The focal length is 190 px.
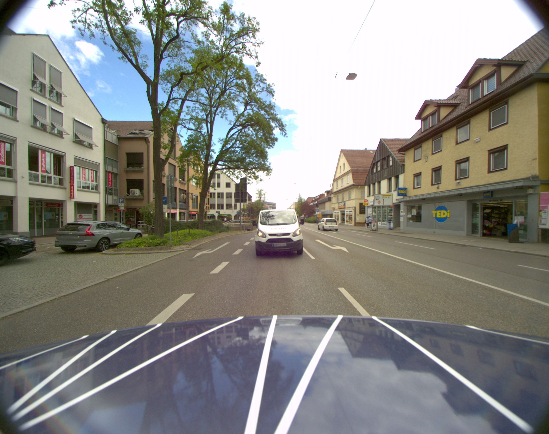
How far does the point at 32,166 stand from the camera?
16210 mm

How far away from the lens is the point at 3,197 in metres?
12.6

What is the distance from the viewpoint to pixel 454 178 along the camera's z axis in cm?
1488

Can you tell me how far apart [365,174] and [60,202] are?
39.8 metres

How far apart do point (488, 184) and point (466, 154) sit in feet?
9.29

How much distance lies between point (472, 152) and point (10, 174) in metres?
32.4

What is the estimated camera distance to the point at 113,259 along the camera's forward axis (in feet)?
28.8

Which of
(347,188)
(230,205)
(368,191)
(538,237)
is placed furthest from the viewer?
(230,205)

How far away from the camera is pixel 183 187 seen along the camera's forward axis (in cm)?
3229

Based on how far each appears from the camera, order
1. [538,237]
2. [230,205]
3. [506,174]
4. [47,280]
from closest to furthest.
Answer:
[47,280], [538,237], [506,174], [230,205]

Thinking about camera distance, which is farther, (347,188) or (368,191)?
(347,188)

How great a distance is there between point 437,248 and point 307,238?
7.48 m

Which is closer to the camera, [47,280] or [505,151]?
[47,280]

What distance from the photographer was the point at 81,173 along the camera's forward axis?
58.5 ft

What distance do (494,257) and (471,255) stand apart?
701mm

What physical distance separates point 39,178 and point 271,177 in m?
18.0

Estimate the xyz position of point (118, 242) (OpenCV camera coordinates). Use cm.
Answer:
(-942, 137, 1159)

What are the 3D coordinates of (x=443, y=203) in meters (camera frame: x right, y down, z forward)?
(13.78, -1.30, 15.78)

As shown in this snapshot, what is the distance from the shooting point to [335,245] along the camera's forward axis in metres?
10.9

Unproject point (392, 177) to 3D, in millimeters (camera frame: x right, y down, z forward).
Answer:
(14028, -4935, 23107)

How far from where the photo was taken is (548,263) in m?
6.79

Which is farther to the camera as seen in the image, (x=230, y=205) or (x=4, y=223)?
(x=230, y=205)

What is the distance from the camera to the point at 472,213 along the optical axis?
541 inches
